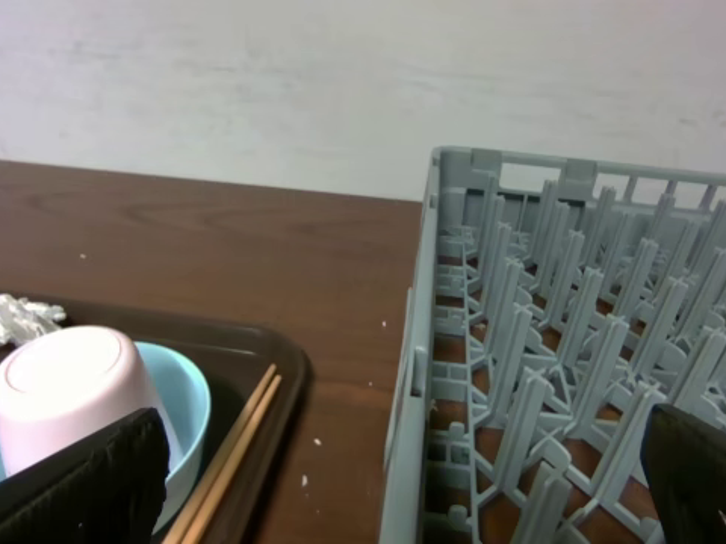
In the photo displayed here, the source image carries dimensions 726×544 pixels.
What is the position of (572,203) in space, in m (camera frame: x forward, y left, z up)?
(0.473, -0.208, 0.068)

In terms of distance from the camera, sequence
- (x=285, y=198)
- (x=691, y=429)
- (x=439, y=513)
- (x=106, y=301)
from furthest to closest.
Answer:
(x=285, y=198) → (x=106, y=301) → (x=439, y=513) → (x=691, y=429)

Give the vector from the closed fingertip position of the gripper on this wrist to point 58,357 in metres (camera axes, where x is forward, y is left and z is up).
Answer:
(0.130, 0.141, -0.004)

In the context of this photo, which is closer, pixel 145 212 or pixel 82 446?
pixel 82 446

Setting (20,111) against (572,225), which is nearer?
(572,225)

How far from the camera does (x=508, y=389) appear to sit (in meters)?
0.289

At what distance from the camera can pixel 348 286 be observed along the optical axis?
44.8 cm

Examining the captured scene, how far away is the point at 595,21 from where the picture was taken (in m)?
0.486

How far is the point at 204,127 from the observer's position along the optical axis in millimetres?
602

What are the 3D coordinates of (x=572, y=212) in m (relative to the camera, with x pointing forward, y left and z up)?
(0.468, -0.206, 0.058)

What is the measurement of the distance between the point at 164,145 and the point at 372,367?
0.429 m

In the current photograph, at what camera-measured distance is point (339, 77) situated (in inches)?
21.66

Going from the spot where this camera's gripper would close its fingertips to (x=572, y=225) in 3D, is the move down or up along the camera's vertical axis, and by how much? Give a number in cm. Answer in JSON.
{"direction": "up", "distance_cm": 8.0}

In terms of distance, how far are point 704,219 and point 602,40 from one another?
21.5 centimetres

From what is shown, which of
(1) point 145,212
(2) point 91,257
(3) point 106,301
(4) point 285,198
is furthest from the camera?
(4) point 285,198

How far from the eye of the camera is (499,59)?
51.7 centimetres

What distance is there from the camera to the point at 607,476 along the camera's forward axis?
252 millimetres

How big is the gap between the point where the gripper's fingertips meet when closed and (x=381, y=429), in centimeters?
22.5

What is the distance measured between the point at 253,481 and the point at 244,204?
379 millimetres

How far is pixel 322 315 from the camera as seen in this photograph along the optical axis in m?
0.411

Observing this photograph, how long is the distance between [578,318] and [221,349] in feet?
0.836

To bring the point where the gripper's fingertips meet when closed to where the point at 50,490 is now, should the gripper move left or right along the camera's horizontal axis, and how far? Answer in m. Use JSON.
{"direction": "left", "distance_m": 0.047}

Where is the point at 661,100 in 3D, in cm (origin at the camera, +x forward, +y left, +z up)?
(51.2, -32.7, 18.8)

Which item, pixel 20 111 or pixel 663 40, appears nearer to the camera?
pixel 663 40

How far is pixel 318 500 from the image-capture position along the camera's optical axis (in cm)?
26.8

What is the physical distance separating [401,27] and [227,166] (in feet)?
0.881

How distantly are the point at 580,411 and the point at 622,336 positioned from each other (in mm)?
63
